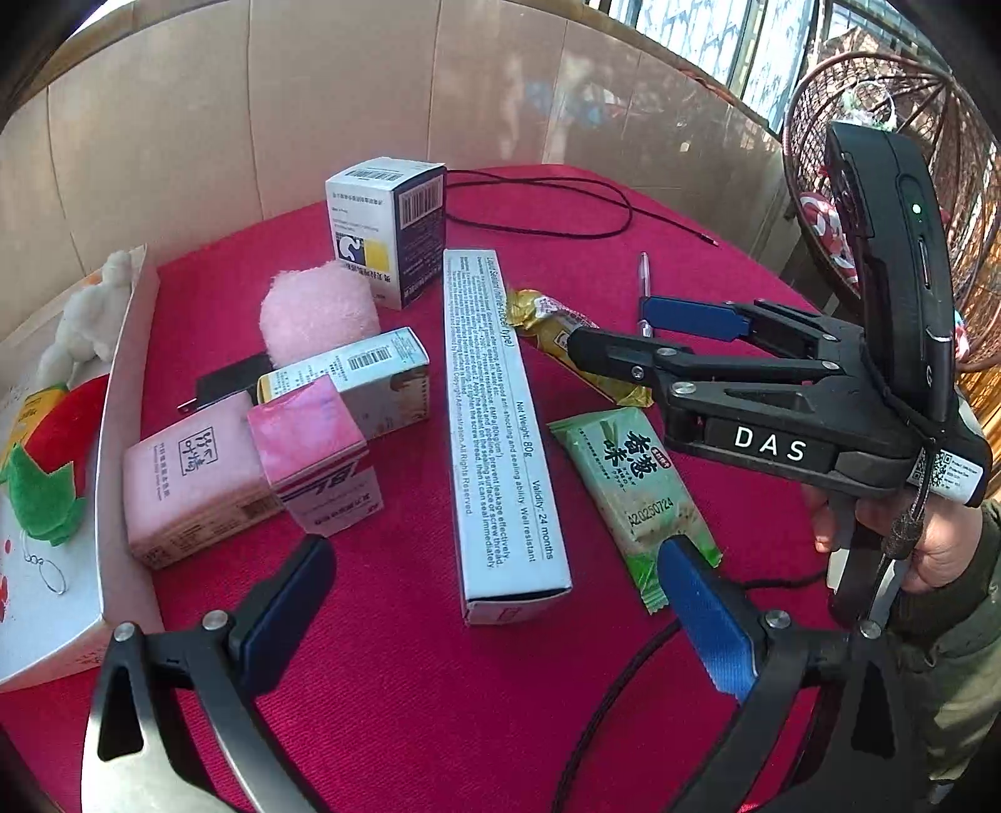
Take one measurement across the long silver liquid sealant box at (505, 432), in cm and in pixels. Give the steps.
Physical size ~ 2.8 cm
Edge pixels: (450, 439), (539, 429)
Size in the image = sqrt((539 - 450)**2 + (439 - 429)**2) = 90 px
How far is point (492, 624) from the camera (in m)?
0.124
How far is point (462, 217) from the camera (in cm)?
30.8
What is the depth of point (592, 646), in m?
0.122
